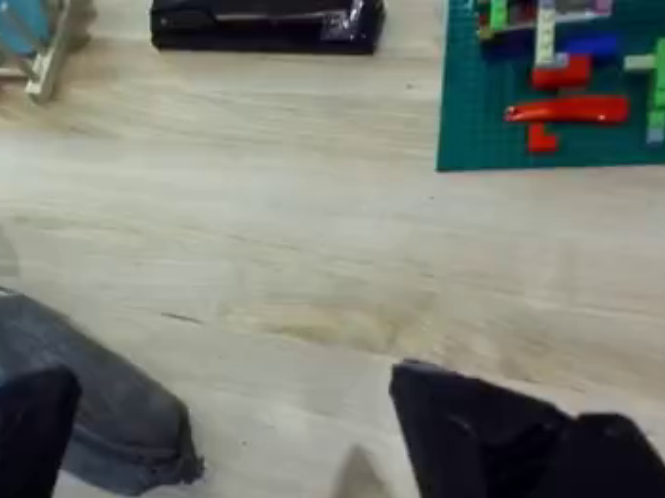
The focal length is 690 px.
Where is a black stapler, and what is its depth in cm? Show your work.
Position in the image: (321, 27)
Edge pixels: (152, 27), (381, 27)
Span in the image = 381 - 152 = 229 px
Physical span ≈ 18.0 cm
Depth = focal length · physical span / span in the image = 690 · 18.0 / 229 = 54.2 cm
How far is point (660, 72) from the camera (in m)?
0.399
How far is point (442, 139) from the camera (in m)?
0.465
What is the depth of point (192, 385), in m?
0.478
